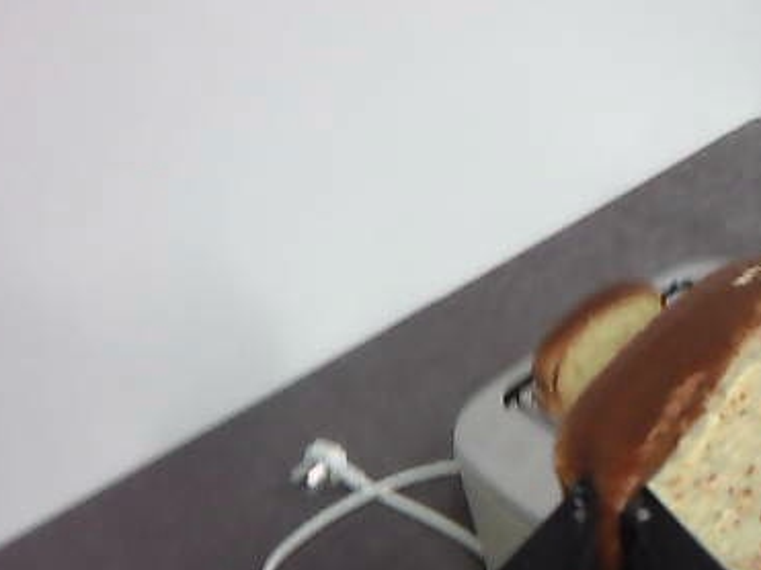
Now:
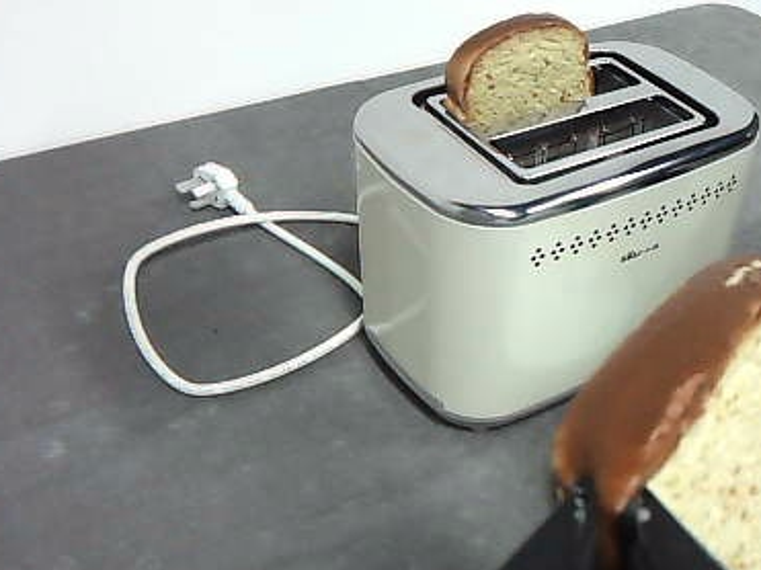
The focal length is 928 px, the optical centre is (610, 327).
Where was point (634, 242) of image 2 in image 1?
hidden
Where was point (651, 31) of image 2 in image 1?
[707, 166]
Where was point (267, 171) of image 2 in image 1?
[372, 428]
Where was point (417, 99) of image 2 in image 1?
[508, 398]
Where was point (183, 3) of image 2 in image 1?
[263, 285]
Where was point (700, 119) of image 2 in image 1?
out of view
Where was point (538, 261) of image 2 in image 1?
hidden
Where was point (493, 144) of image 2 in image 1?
hidden
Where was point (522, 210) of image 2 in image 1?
hidden
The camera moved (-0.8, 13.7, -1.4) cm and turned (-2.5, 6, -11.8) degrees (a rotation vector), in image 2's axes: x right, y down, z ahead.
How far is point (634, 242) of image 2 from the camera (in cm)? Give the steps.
Same point in image 1: hidden, so can't triangulate
Depth ~ 56.6 cm
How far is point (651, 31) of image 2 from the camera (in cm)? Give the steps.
Same point in image 1: (707, 166)
Lens distortion: small
With the camera's turn undone = (707, 166) rotated by (2.5, -6, 11.8) degrees = (646, 139)
Shift in y = 139 - 31 = 108 px
Pixels from centre = 139 - 327 = -188 px
Depth = (focal length * move down - pixels from centre * move ahead) / shift = (928 * 13.7 - (-188) * (-1.4)) / 108 = (12713.6 - 263.2) / 108 = 12450.4 / 108 = 115.3 cm
